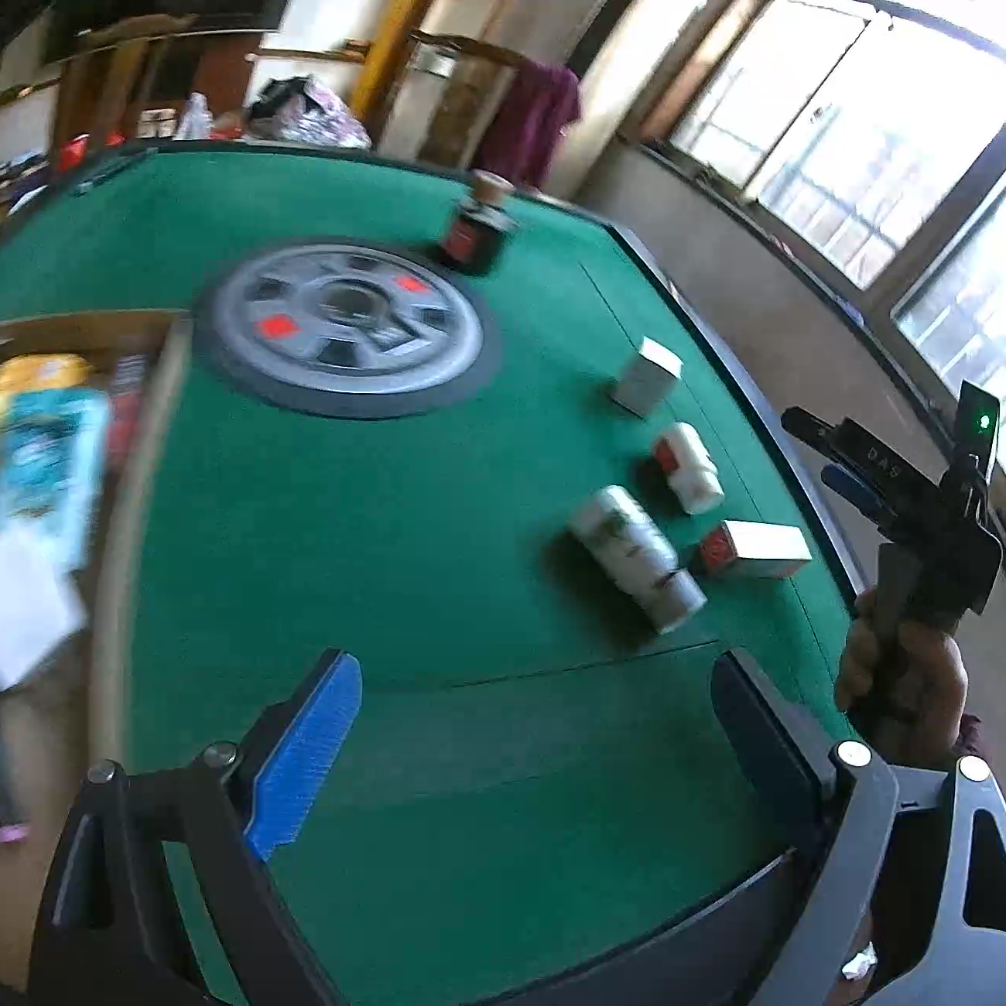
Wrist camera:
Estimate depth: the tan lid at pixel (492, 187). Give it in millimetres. The estimated depth of the tan lid at pixel (492, 187) from the camera is 325 millimetres.
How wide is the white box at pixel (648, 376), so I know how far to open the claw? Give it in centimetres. From the image, the width of the white box at pixel (648, 376) is estimated at 3.7 centimetres.
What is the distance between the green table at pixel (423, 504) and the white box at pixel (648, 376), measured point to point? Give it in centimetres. From the green table at pixel (423, 504) to the white box at pixel (648, 376) it is 20.1 centimetres.
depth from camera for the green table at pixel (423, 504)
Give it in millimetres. The camera sees the green table at pixel (423, 504) at a depth of 232 millimetres.
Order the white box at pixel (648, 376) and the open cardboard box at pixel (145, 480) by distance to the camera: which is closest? Looking at the white box at pixel (648, 376) and the open cardboard box at pixel (145, 480), the camera sits closer to the open cardboard box.
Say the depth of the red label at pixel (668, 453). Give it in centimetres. In camera coordinates, the red label at pixel (668, 453) has a depth of 31.5 centimetres.
